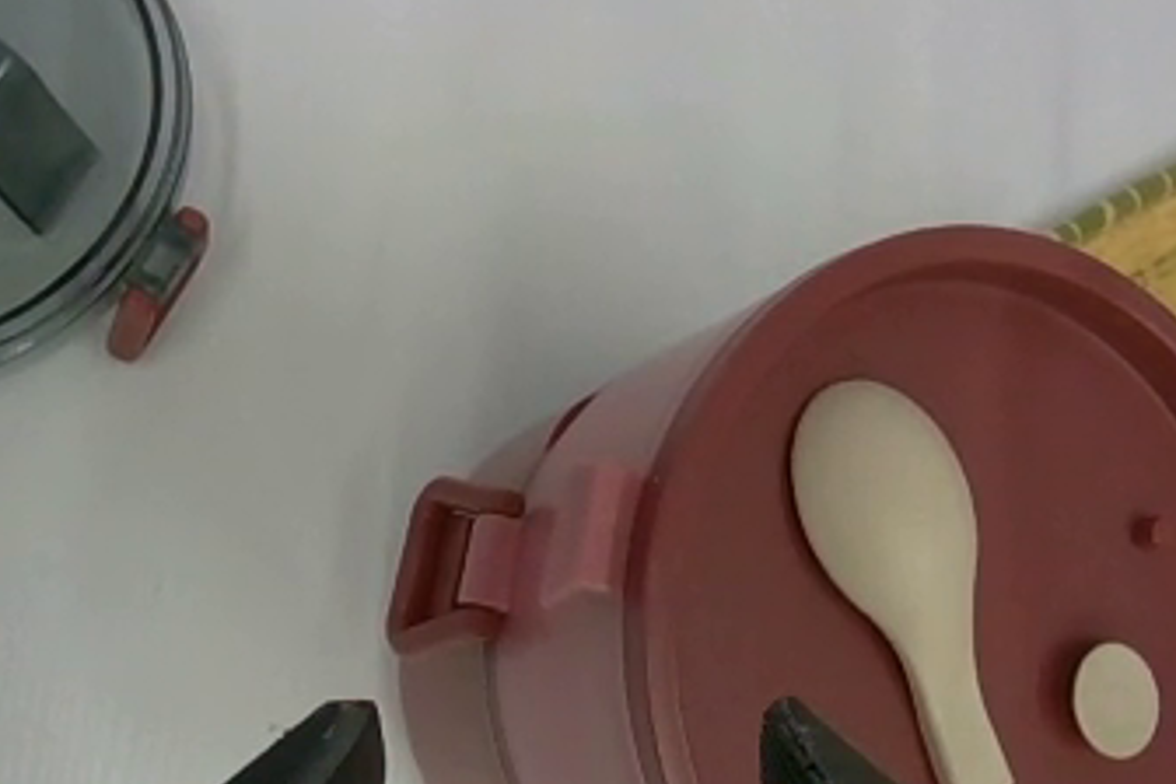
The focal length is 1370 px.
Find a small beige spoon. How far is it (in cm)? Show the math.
Pixel: (880, 495)
Endpoints: (827, 388), (985, 704)
Apparent size = √((985 − 827)² + (704 − 388)²) = 353 px
Actual size ≈ 6.1 cm
Depth = focal length × actual size / apparent size = 1370 × 6.1 / 353 = 23.7 cm
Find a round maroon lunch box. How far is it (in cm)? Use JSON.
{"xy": [610, 607], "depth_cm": 21.7}
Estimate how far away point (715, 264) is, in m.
0.412
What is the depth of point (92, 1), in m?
0.323
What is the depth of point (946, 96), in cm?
45.2
